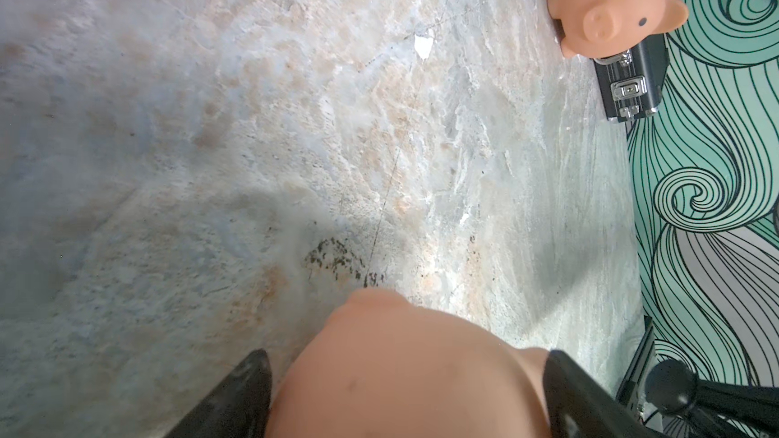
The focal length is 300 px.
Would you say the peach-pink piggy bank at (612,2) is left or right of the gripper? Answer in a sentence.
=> I'd say right.
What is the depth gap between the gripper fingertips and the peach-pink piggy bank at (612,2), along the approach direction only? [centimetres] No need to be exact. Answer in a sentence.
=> It's 28cm.
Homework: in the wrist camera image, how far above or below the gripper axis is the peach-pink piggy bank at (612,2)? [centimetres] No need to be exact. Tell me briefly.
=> Roughly 11cm up.
